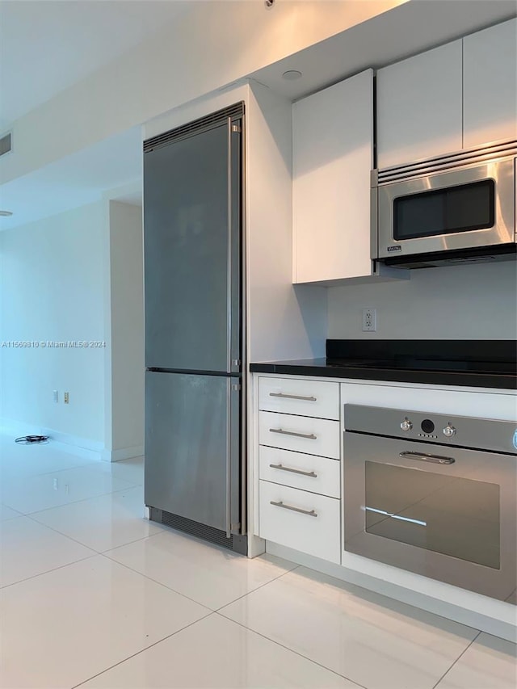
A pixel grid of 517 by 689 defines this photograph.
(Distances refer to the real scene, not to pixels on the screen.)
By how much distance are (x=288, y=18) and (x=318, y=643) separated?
237 cm

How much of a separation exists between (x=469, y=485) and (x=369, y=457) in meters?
0.37

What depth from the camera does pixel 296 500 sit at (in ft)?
7.11

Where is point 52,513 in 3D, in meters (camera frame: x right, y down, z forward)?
(-1.20, 0.99, 2.93)

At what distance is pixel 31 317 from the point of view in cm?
523

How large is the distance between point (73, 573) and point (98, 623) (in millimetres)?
458

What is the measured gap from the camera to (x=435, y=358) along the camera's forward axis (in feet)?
7.54

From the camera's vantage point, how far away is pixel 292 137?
249 centimetres

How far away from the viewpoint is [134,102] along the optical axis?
2773 mm

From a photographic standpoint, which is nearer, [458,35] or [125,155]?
[458,35]

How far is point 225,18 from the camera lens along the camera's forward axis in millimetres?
2305

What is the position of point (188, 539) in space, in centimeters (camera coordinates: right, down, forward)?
(-35, 99, 254)

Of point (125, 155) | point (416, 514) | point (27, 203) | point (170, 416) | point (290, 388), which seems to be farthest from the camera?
point (27, 203)

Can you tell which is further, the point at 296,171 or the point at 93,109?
the point at 93,109

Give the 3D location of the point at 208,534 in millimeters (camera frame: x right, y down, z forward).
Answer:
(-247, 943, 2496)

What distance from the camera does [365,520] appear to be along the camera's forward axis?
191cm

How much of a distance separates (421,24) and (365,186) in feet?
2.01

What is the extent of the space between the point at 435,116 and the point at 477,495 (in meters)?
1.45

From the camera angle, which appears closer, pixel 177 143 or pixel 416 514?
pixel 416 514

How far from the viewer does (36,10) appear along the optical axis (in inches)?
95.9

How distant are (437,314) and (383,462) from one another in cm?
82

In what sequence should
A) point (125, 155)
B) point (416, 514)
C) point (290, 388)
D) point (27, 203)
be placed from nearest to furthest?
point (416, 514) < point (290, 388) < point (125, 155) < point (27, 203)

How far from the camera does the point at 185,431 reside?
8.36 ft
